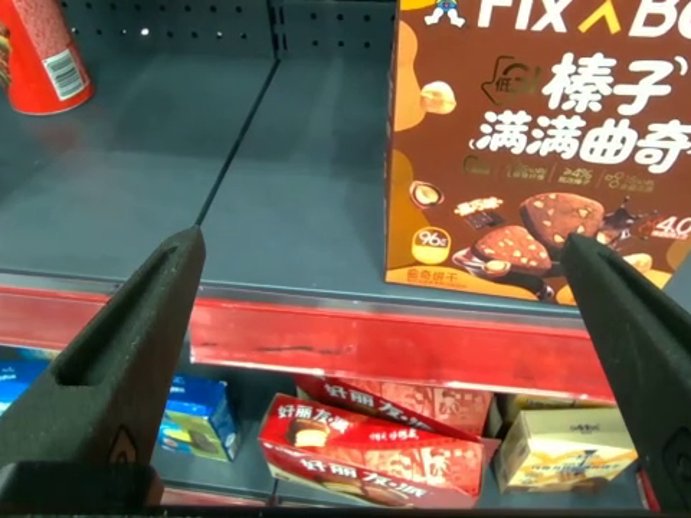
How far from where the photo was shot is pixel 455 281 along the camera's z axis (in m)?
0.25

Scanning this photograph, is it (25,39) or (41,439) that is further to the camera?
(25,39)

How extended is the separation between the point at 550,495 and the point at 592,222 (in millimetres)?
482

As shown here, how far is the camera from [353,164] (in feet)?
1.12

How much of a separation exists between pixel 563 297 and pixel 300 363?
5.80 inches

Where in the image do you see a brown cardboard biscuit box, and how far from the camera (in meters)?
[572,144], 0.178 meters

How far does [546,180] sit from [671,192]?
0.158 ft

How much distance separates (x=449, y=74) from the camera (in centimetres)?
16.7

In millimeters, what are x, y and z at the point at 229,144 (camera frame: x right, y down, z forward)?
(-88, -87, 361)

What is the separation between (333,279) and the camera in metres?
0.27

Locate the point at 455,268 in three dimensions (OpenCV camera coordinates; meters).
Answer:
(0.057, 0.005, 0.241)

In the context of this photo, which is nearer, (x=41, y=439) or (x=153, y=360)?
(x=41, y=439)

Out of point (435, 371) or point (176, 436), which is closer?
point (435, 371)

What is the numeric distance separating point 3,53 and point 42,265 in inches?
7.84

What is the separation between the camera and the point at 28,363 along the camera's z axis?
57.0 cm

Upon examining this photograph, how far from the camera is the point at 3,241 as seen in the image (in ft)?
0.98

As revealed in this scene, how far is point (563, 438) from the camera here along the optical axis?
0.48 metres

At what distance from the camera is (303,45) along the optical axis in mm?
454
